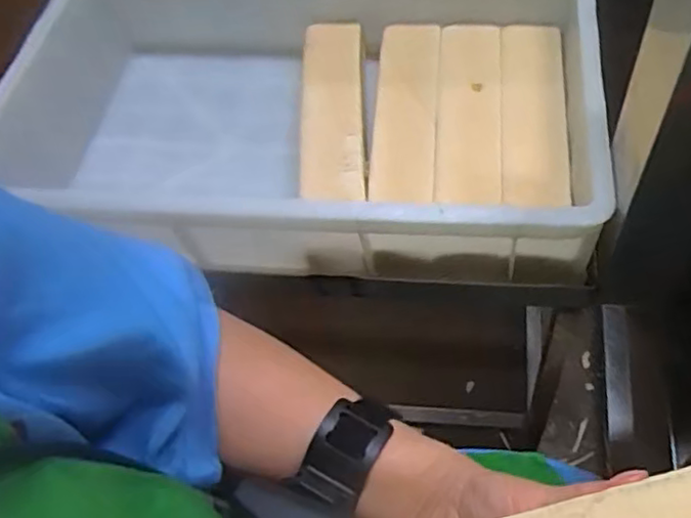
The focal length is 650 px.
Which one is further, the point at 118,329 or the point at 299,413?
the point at 299,413

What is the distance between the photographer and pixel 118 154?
2.867 ft

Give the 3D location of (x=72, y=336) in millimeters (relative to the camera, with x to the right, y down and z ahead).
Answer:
(-111, 31, 287)

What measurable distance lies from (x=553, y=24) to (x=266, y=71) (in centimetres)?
38.7

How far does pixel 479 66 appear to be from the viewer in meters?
0.80

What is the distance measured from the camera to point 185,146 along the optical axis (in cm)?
87.5

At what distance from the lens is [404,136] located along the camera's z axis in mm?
776

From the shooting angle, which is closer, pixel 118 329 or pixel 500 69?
pixel 118 329

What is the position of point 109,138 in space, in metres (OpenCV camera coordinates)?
(-0.301, -0.157, 0.881)

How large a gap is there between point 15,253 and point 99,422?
0.323 feet

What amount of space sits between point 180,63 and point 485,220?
1.798 ft

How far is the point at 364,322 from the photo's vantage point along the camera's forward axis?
1343mm

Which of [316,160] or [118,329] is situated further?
[316,160]

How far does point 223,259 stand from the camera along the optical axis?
715 mm

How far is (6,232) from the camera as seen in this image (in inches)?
10.83

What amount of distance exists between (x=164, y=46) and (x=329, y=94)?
29.2cm

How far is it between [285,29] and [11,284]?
741mm

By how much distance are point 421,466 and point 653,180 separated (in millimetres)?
292

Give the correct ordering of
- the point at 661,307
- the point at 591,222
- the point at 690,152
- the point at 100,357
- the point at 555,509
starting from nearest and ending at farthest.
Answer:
the point at 555,509
the point at 100,357
the point at 690,152
the point at 591,222
the point at 661,307

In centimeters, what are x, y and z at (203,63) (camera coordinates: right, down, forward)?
(-19.2, -27.0, 91.8)

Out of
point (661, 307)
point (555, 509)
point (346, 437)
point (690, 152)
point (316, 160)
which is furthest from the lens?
point (316, 160)

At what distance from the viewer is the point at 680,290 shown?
611 mm

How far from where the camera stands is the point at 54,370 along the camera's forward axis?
287 millimetres
